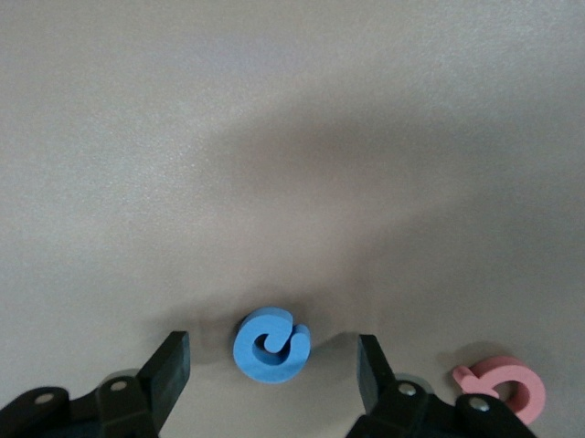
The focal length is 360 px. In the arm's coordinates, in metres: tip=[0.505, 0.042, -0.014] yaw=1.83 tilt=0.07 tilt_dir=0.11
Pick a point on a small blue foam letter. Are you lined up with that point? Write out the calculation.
Small blue foam letter: at (272, 345)
Where the gripper would land: (273, 356)
Error right in the picture ≈ 0.001 m
Error up in the picture ≈ 0.013 m
Picture right, in the arm's axes = (cos(yaw), sin(yaw)) = (cos(1.83), sin(1.83)) = (-0.256, 0.967)
Picture up, in the arm's axes = (-sin(yaw), cos(yaw)) = (-0.967, -0.256)
Move = error right · picture right + error up · picture up = 0.001 · (-0.256, 0.967) + 0.013 · (-0.967, -0.256) = (-0.013, -0.002) m
Target = tip + move = (0.505, 0.042) + (-0.013, -0.002) = (0.492, 0.040) m
Length of the move = √((-0.013)² + (-0.002)²) = 0.013 m
Lined up (within 0.02 m)? 0.013 < 0.02, so yes
